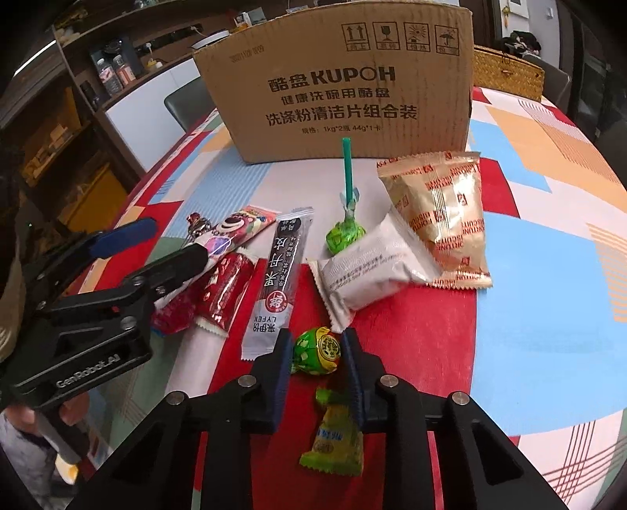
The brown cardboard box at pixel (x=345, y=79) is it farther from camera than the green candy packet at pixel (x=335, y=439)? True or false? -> True.
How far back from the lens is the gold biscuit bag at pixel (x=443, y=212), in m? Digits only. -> 0.116
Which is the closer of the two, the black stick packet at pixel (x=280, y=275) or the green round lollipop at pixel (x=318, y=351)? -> green round lollipop
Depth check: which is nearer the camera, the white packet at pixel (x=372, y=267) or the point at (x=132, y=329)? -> point at (x=132, y=329)
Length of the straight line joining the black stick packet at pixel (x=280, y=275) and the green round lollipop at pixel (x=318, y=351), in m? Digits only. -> 0.055
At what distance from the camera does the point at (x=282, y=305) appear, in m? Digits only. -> 0.138
